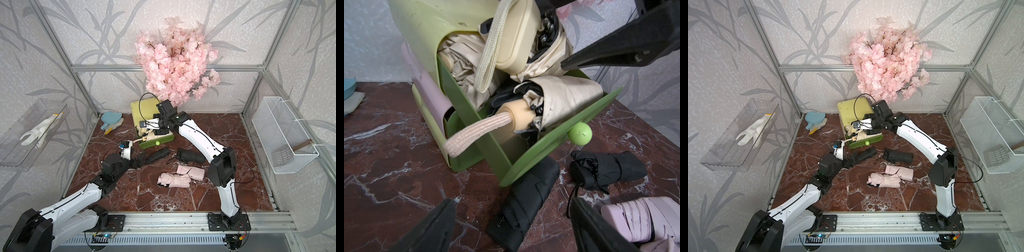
- how far is the black folded umbrella near (529, 196) in front of gripper along the direction its pointing
Options: 17.1 cm | 4.3 cm | 8.6 cm
- 8.6 cm
- Checking alignment with the black folded umbrella near (529, 196): does the arm go left or right?
Options: right | left
- right
